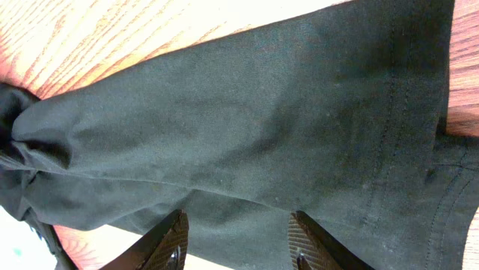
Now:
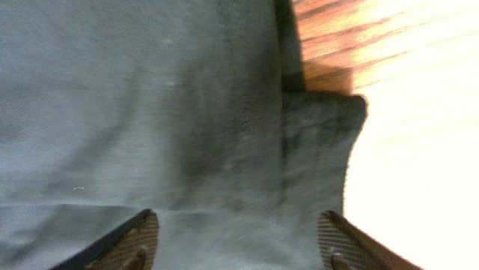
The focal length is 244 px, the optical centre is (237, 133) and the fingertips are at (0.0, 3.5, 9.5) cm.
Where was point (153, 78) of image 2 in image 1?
[314, 108]
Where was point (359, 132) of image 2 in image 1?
out of view
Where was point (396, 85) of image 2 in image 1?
out of view
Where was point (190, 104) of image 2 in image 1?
[343, 133]
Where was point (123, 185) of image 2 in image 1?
[259, 185]
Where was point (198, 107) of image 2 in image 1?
[350, 136]
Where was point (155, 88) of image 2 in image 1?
[313, 115]
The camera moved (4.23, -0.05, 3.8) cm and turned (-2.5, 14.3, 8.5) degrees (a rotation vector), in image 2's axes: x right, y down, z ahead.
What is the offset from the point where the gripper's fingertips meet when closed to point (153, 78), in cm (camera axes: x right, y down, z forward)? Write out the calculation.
In image 1: (314, 108)
Lens distortion: small
Without the rotation = (314, 108) rotated by (2.5, -14.3, -8.5) degrees = (246, 92)
Parallax in x = 246 - 153 = 93 px
Pixels from centre = 246 - 237 = 9 px
Depth = (focal length * move right - pixels from centre * move ahead) / parallax = (244 * 4.23 - 9 * 3.8) / 93 = (1032.12 - 34.2) / 93 = 997.92 / 93 = 10.7 cm
Right of the camera = (x - centre x) * depth / focal length = (153 - 237) * 10.7 / 244 = -3.7 cm
Down from the camera = (y - centre y) * depth / focal length = (78 - 133) * 10.7 / 244 = -2.4 cm
Offset = (right, down, depth) - fingertips = (-3.7, -2.4, 10.7) - (0.0, 3.5, 9.5) = (-3.7, -5.9, 1.2) cm
If I closed now, would that point be between the fingertips? no
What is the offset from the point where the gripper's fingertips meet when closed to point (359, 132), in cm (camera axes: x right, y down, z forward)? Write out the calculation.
In image 1: out of view, so can't triangulate
Depth ~ 12.0 cm
Right of the camera = (x - centre x) * depth / focal length = (359 - 237) * 12.0 / 244 = 6.0 cm
Down from the camera = (y - centre y) * depth / focal length = (132 - 133) * 12.0 / 244 = 0.0 cm
Offset = (right, down, depth) - fingertips = (6.0, 0.0, 12.0) - (0.0, 3.5, 9.5) = (6.0, -3.5, 2.5) cm
If I closed now, would that point be between the fingertips? no
